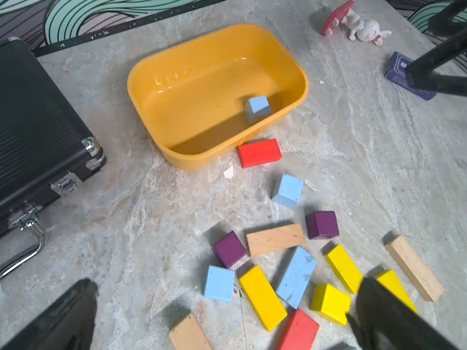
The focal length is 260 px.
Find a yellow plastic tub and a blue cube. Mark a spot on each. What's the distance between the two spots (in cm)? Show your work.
Yellow plastic tub: pixel (190, 87), depth ≈ 43.3 cm
Blue cube: pixel (286, 196), depth ≈ 34.6 cm
Offset across the image ≈ 20.4 cm
Depth offset = 43.3 - 34.6 = 8.7 cm
Straight-line distance = √(offset across the image² + depth offset²) = √(20.4² + 8.7²) = 22.2 cm
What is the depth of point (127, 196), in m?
0.345
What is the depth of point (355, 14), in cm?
53.1
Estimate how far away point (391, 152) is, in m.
0.435
